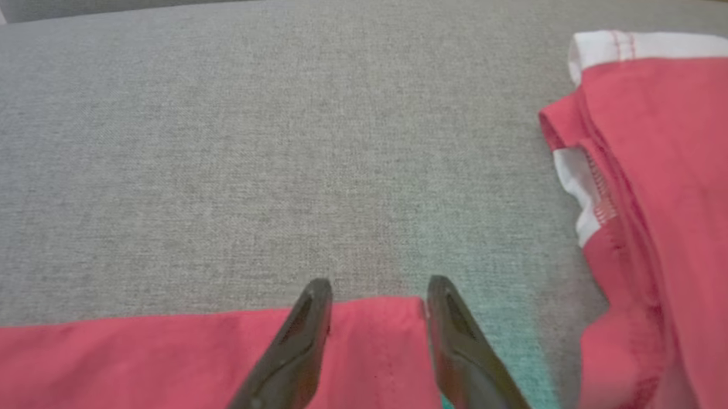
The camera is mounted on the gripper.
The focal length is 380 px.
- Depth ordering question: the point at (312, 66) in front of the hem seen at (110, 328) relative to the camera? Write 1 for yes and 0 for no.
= 0
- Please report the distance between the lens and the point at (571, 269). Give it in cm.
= 12
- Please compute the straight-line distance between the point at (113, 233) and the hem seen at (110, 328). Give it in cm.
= 4
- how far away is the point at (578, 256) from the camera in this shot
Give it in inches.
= 5
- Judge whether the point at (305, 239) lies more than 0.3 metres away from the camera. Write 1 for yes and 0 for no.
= 0
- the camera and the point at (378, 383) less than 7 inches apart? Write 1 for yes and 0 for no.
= 1
